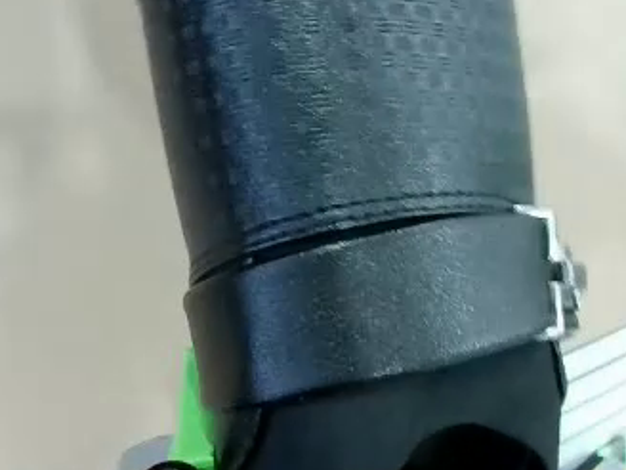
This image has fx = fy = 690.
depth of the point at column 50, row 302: 314 millimeters
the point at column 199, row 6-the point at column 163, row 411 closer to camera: the point at column 199, row 6
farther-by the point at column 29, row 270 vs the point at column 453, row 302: 214 millimeters
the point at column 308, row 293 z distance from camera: 93 millimeters
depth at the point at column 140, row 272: 329 millimeters
